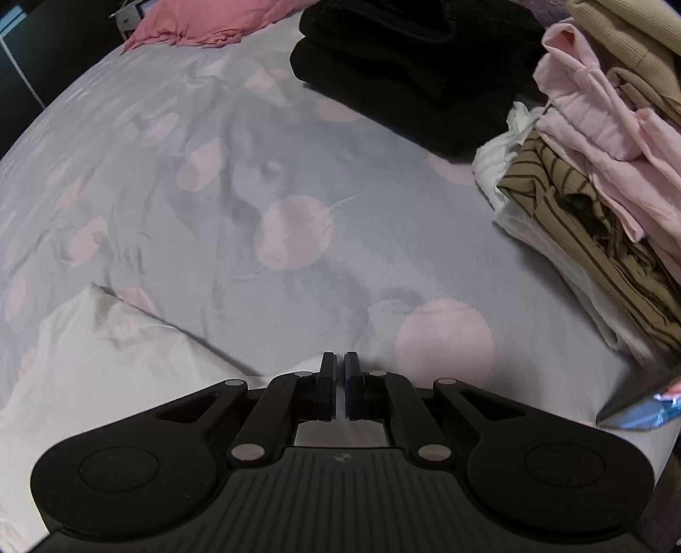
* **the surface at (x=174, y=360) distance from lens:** 17.6 cm
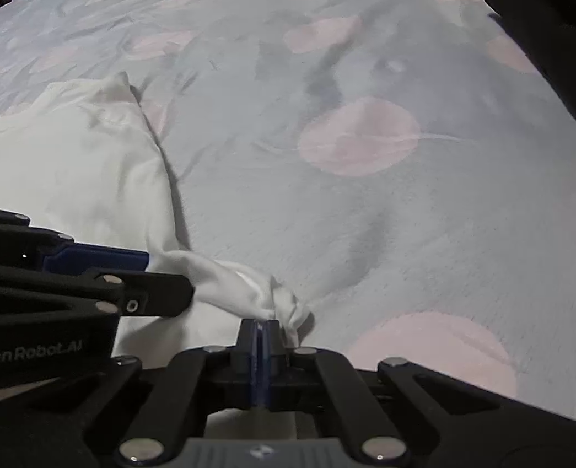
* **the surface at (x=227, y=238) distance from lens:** 19.0 cm
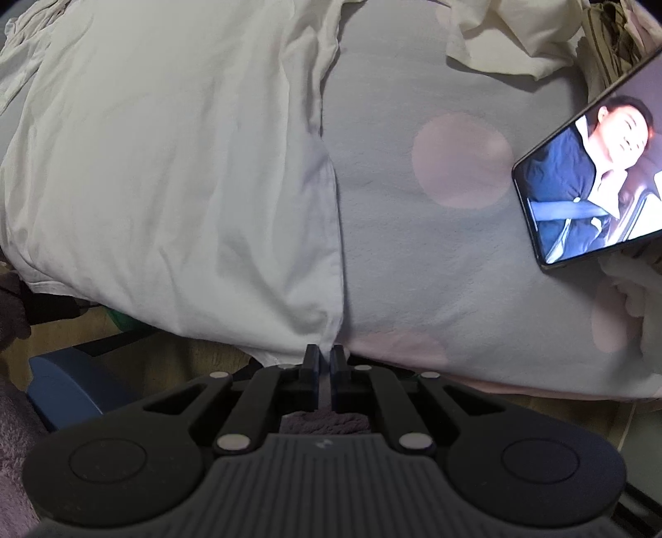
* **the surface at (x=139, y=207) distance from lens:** 17.3 cm
